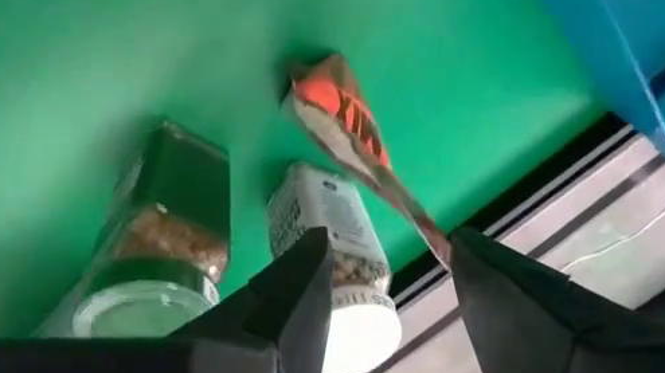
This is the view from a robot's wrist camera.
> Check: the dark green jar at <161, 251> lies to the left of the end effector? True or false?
True
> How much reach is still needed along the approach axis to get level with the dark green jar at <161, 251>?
1.3 inches
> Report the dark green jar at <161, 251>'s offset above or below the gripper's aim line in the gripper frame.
0.8 inches down
